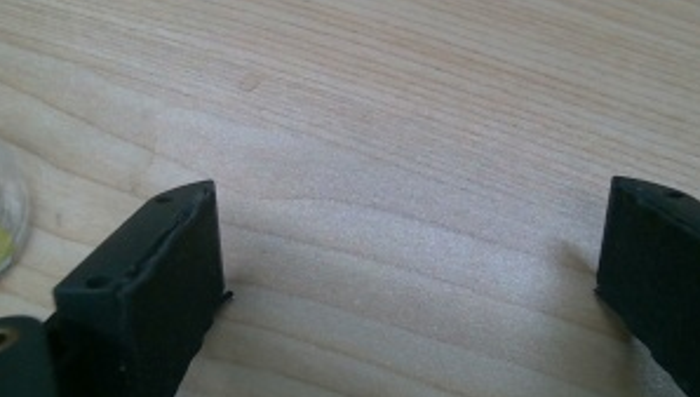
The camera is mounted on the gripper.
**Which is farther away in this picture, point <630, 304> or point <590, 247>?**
point <590, 247>

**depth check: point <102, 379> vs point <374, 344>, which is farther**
point <374, 344>

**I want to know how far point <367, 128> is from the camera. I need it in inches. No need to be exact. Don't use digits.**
five inches

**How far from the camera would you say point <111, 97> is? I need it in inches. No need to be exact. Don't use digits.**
five inches

